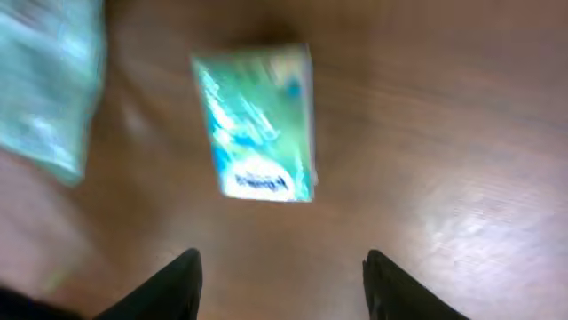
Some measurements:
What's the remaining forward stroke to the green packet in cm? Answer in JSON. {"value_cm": 5.6}
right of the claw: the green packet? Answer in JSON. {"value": false}
